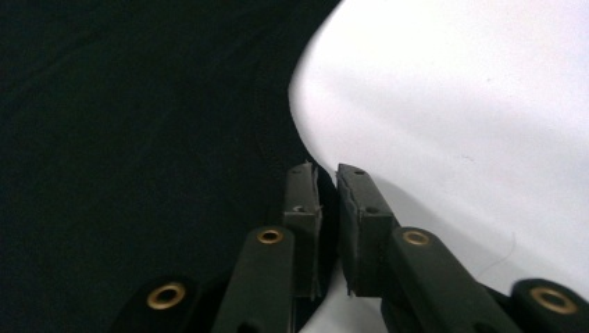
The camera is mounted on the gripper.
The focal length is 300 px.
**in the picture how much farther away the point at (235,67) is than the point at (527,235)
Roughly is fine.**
Estimated 0.05m.

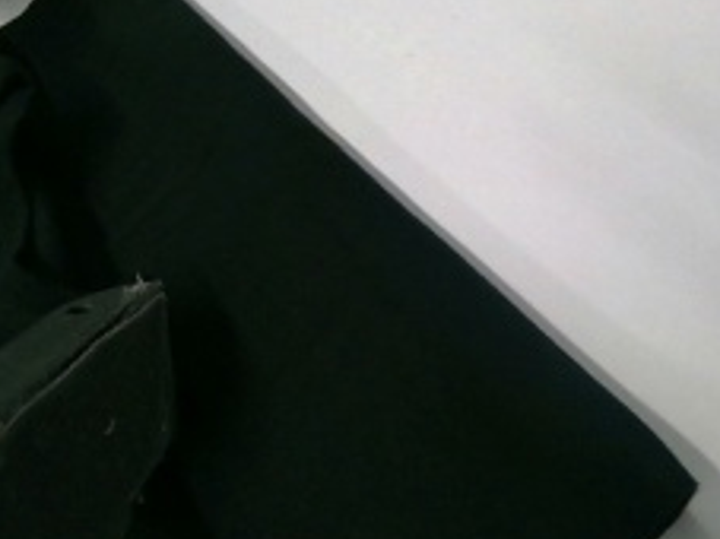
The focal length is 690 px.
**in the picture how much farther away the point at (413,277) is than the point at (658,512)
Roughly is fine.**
Estimated 0.05m.

